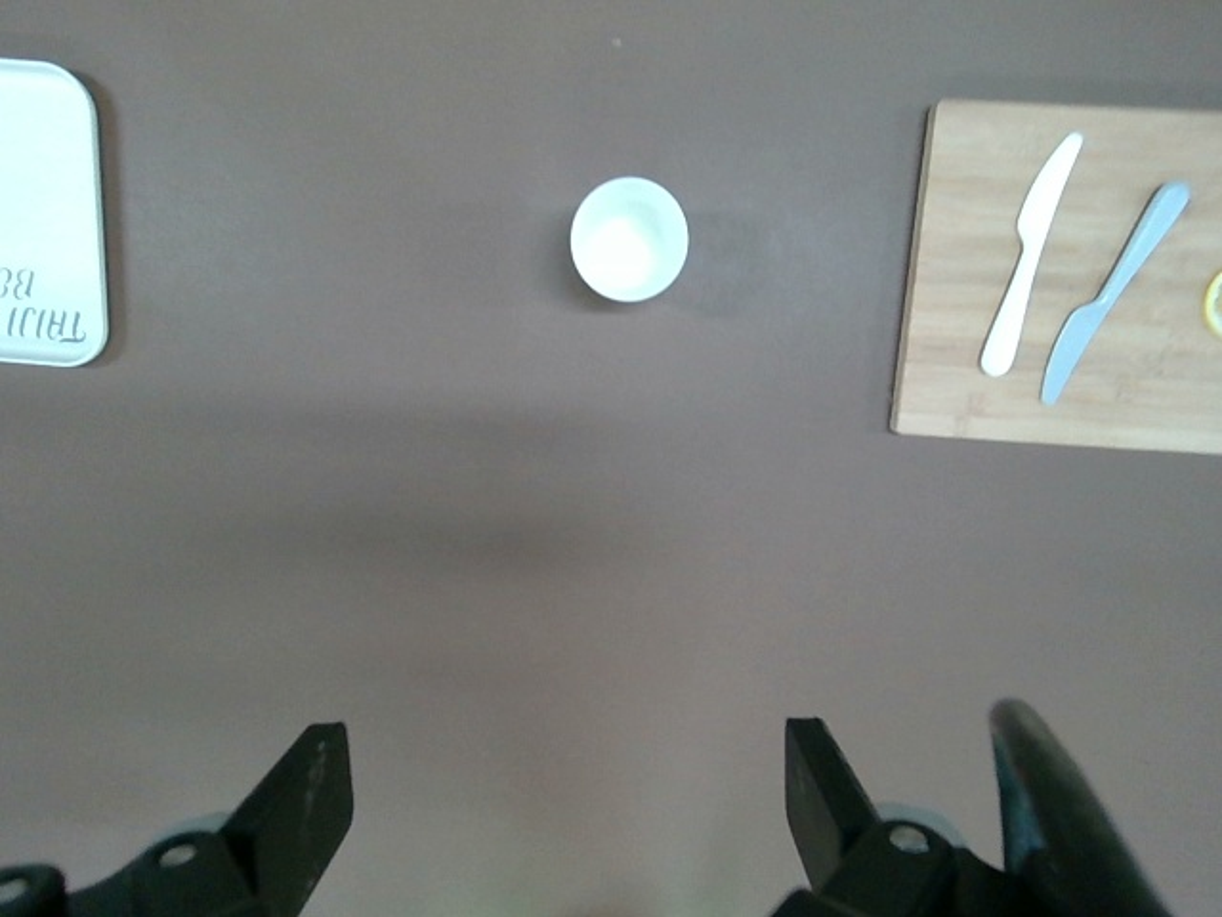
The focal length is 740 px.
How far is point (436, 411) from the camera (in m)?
0.581
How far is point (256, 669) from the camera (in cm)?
62.7
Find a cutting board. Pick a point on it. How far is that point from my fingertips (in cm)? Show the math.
Where the fingertips would meet: pixel (567, 730), depth ≈ 16.4 cm
Cutting board: pixel (1142, 390), depth ≈ 54.4 cm
Forward = object depth - fingertip depth = 54.4 - 16.4 = 38.0 cm
Right of the fingertips ≈ 40.3 cm
Down from the fingertips ≈ -11.2 cm
Distance = √(forward² + right² + down²) = √(38.0² + 40.3² + (-11.2)²) = 56.5 cm
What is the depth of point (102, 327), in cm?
57.4
